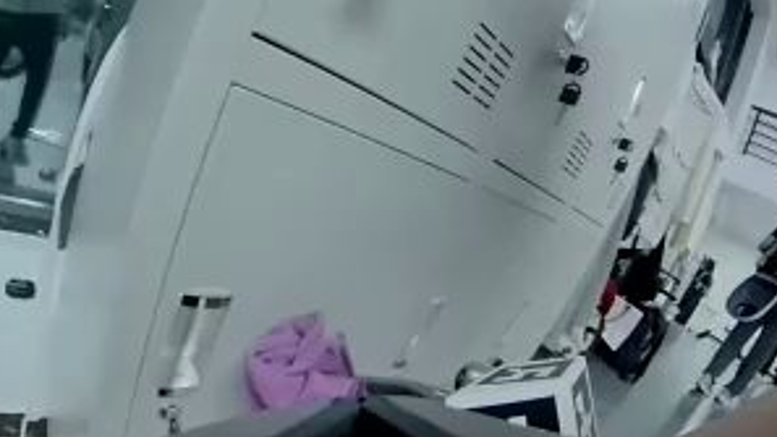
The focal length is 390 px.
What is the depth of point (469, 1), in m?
0.299
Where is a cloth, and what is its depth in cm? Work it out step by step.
Location: (296, 362)
Edge pixels: (244, 376), (349, 351)
Size in the image = √((349 - 244)² + (376 - 351)²) = 108 px
Actual size ≈ 7.3 cm
Distance = focal length · actual size / size in the image = 390 · 7.3 / 108 = 26.4 cm
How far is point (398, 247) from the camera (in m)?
0.382
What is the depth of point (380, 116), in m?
0.298
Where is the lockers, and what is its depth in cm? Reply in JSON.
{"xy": [380, 37], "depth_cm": 26.7}
